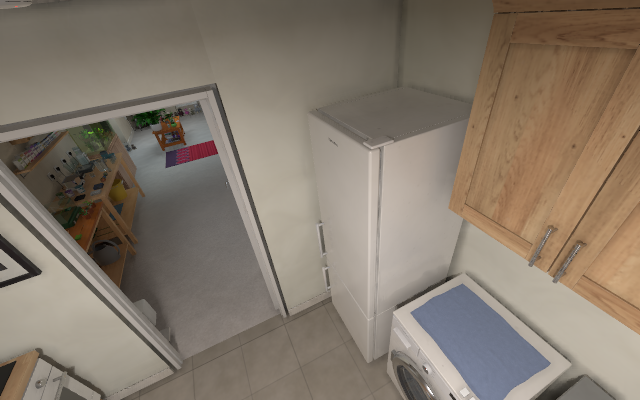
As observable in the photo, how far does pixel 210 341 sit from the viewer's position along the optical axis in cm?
234.3

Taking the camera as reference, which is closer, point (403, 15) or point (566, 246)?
point (566, 246)

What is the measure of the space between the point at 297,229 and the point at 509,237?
132.2 centimetres

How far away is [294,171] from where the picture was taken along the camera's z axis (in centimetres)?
169.3

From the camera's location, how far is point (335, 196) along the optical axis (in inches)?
56.99

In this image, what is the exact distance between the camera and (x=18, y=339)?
1.474 meters

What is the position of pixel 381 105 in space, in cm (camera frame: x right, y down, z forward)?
(31.7, -48.7, 135.5)

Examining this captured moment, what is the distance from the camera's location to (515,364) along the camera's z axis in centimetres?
123.2

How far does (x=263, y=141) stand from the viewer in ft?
4.932

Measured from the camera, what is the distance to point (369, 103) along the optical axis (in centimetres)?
140.1

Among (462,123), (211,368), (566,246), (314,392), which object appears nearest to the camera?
(566,246)

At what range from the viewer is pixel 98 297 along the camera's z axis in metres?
1.556

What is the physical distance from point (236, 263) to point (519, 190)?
9.280ft

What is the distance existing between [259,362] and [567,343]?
2011mm

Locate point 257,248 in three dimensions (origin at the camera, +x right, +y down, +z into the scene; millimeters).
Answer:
(-483, 375, 2031)

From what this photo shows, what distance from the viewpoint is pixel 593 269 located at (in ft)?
2.479

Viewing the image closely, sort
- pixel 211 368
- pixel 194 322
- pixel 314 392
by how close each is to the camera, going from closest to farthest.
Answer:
pixel 314 392
pixel 211 368
pixel 194 322

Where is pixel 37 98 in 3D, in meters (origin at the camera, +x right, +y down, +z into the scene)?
(-1.100, -0.395, 1.024)

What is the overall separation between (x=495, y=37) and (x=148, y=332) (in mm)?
2489

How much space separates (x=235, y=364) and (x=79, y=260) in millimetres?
1407

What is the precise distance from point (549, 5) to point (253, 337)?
2.655m

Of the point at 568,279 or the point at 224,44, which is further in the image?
the point at 224,44

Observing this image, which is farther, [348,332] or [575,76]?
[348,332]
